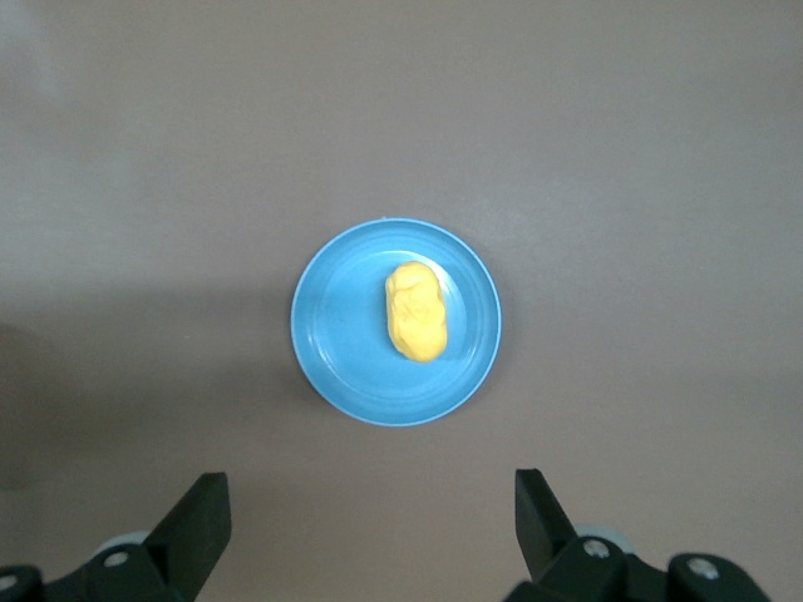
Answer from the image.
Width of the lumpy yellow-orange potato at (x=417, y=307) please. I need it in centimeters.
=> Around 5.1 cm.
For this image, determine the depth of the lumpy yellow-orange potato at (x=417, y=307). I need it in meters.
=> Around 0.424 m.
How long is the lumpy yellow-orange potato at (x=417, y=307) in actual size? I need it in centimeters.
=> Around 8.8 cm.
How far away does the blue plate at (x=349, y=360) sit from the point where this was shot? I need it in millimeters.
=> Around 474 mm.
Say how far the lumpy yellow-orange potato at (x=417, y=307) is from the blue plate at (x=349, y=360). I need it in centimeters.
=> Around 9.7 cm.
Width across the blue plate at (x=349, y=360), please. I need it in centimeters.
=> Around 19.8 cm.
